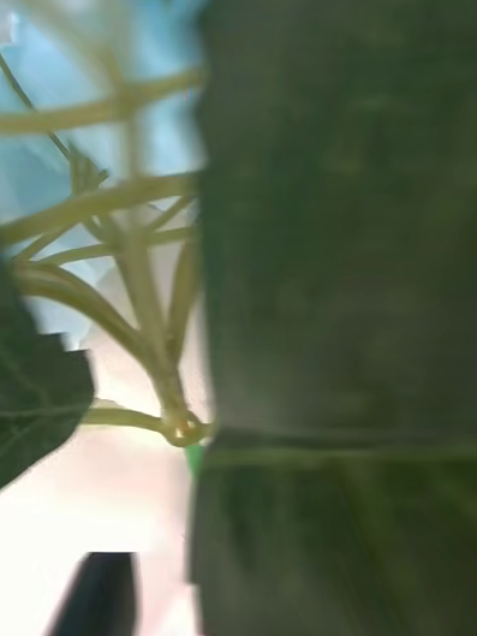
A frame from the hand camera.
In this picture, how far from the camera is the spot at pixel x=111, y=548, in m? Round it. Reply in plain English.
From the viewpoint of this photo, the spot at pixel x=111, y=548 is 0.13 meters away.

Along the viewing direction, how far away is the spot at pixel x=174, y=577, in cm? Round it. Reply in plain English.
In camera coordinates, the spot at pixel x=174, y=577 has a depth of 13 centimeters.

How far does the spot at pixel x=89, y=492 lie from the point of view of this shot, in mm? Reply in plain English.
The distance from the camera to the spot at pixel x=89, y=492 is 125 millimeters.

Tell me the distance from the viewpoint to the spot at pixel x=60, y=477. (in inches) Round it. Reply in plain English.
The camera sees the spot at pixel x=60, y=477 at a depth of 5 inches.

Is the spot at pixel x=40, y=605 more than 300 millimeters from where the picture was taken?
No

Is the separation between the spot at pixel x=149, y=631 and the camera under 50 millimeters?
No

